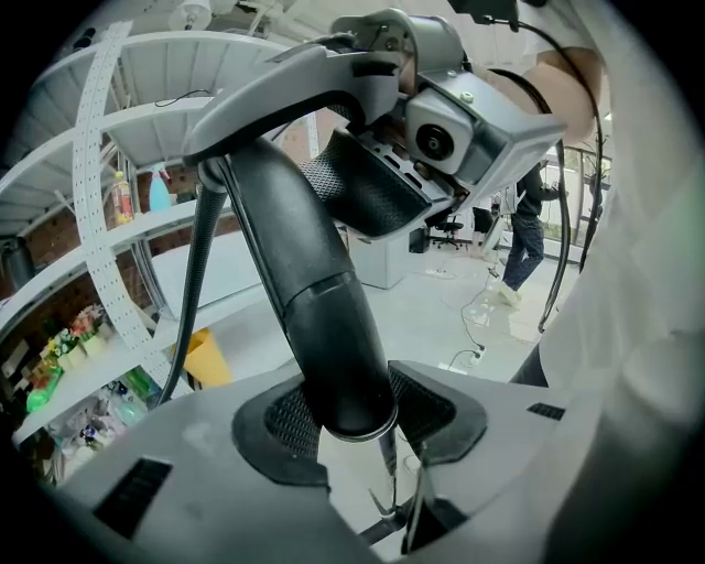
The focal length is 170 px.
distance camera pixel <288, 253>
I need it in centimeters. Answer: 7.8
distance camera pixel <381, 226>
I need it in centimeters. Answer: 10.0
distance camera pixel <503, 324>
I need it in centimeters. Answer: 113.8
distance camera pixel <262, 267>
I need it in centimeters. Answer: 8.0
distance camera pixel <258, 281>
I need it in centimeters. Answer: 69.8
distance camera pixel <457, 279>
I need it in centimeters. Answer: 194.7
